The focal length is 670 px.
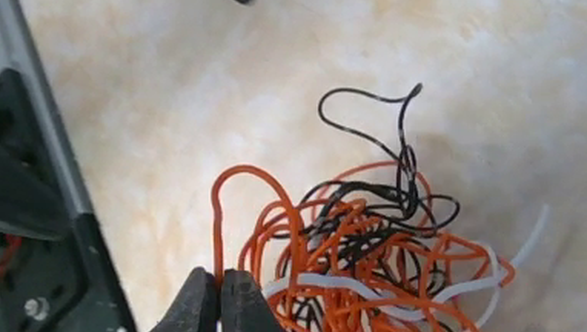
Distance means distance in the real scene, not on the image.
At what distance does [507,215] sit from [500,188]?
0.01m

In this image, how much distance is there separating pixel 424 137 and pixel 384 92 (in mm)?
29

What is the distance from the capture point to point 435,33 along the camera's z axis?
0.28 metres

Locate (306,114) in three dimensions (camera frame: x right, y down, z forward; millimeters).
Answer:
(6, -24, 314)

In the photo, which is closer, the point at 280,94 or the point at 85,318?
the point at 280,94

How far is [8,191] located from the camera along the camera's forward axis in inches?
7.11

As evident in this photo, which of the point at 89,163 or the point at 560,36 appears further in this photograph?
the point at 89,163

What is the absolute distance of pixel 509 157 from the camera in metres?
0.25

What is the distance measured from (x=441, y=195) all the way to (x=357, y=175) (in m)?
0.04

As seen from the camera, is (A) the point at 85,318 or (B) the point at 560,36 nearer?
(B) the point at 560,36

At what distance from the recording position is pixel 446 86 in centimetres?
27.5

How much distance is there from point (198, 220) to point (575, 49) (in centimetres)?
18.7

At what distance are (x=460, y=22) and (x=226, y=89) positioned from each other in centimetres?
12.6

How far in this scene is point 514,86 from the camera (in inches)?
10.20

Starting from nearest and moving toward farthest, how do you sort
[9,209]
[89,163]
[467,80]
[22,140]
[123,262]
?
[9,209] → [467,80] → [123,262] → [89,163] → [22,140]

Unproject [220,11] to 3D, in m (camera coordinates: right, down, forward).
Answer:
(-0.041, -0.084, 0.365)

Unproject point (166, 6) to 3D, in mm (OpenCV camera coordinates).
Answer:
(-76, -94, 394)

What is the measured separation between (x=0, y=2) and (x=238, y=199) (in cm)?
32.0

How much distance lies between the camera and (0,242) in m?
0.41

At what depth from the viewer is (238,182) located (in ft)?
1.07

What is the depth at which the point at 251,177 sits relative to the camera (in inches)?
12.72

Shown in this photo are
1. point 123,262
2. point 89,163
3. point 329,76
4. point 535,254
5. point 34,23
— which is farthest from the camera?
point 34,23

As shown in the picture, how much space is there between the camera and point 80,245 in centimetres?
38.4
